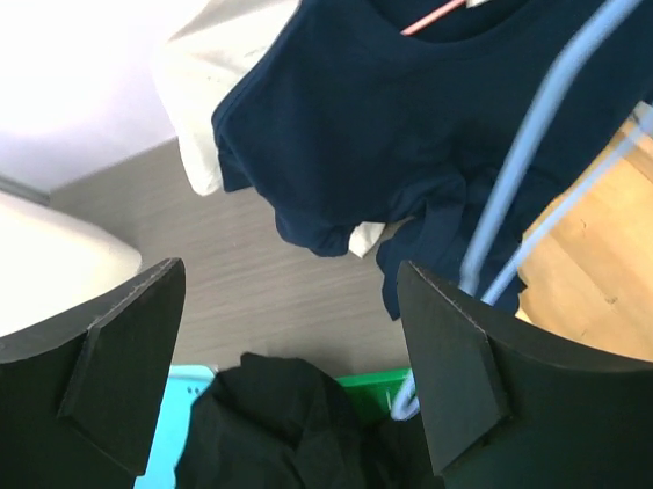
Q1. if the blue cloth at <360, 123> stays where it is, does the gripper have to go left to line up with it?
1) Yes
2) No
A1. 2

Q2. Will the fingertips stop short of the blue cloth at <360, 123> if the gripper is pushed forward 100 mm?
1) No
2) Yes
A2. 2

